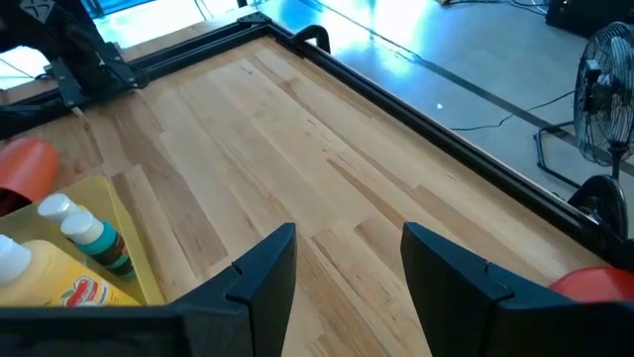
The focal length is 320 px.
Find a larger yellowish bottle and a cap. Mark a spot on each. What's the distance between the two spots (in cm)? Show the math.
Larger yellowish bottle: pixel (45, 278), depth ≈ 22.8 cm
Cap: pixel (82, 227), depth ≈ 29.5 cm
Difference in the image plane ≈ 3.5 cm
Depth difference = 29.5 - 22.8 = 6.7 cm
Distance = √(difference in the image plane² + depth difference²) = √(3.5² + 6.7²) = 7.6 cm
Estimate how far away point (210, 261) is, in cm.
37.3
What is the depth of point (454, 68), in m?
2.089
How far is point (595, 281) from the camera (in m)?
0.302
